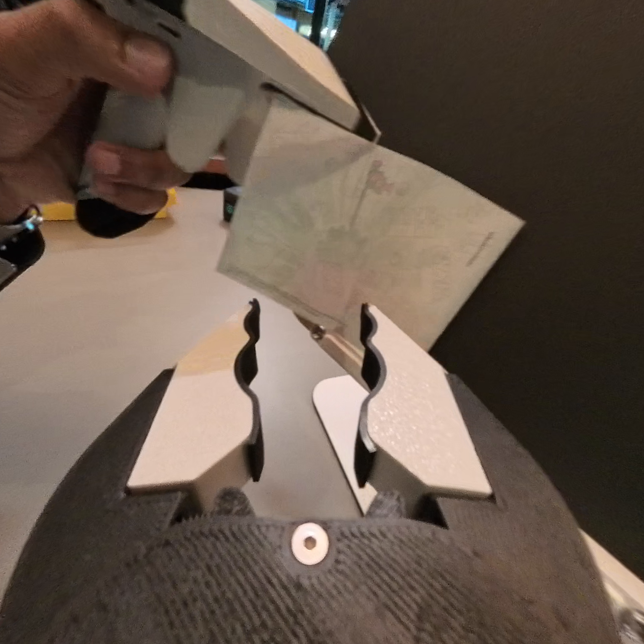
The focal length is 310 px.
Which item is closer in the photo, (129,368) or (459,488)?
(459,488)

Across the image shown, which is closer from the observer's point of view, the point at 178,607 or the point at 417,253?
the point at 178,607

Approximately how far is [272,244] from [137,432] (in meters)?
0.107

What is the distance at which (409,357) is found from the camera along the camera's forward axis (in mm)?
98

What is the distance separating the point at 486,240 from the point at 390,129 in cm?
9.8

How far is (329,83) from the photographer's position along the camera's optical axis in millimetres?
110

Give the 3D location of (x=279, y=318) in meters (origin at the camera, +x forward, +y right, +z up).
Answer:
(0.430, -0.061, 0.003)

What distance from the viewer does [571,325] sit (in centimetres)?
14.8

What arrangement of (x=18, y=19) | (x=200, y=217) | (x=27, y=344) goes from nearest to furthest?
(x=18, y=19) → (x=27, y=344) → (x=200, y=217)

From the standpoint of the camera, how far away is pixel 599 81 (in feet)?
0.478

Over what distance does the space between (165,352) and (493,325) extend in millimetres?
323

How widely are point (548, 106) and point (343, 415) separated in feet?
0.918

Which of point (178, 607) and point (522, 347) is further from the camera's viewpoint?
point (522, 347)

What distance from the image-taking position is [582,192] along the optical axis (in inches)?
5.80

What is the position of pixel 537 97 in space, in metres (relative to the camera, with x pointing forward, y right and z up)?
(0.159, 0.105, 0.110)

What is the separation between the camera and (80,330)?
0.337 m

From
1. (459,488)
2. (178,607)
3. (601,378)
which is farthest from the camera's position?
(601,378)

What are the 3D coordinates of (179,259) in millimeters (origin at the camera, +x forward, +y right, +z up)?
(487, -231, 100)

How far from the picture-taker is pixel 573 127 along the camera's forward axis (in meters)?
0.150

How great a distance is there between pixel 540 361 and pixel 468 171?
108 mm

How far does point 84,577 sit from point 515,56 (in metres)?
0.252

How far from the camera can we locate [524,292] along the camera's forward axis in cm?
15.9

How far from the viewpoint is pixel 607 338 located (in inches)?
5.52
